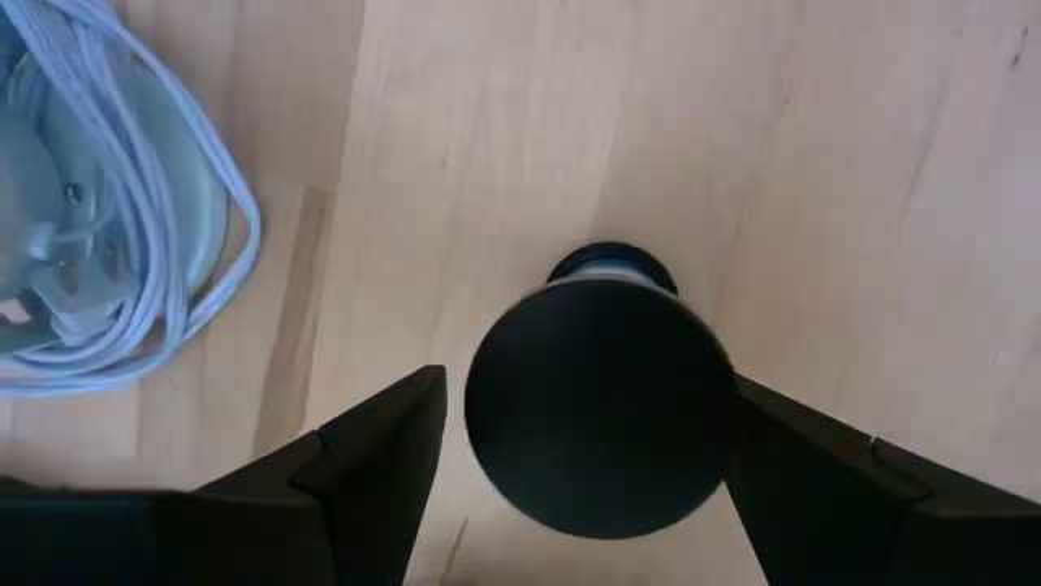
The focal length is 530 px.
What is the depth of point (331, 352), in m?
0.205
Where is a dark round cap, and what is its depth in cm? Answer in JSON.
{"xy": [602, 396], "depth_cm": 8.9}
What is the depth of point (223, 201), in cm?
19.5
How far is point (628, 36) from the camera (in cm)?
16.9
